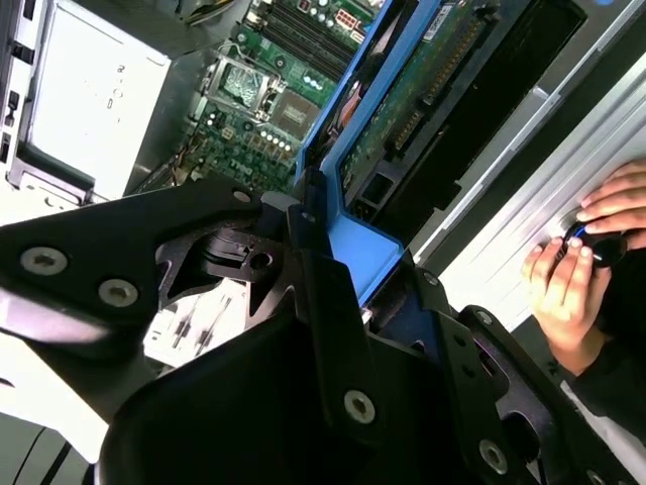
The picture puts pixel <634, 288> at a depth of 57.0 centimetres.
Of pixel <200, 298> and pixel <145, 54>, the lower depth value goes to pixel <145, 54>.
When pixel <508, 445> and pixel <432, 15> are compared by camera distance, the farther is pixel <432, 15>.
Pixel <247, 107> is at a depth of 42.2 centimetres.
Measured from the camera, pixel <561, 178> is 47.1 centimetres away.
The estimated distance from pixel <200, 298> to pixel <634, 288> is 62.3 centimetres.
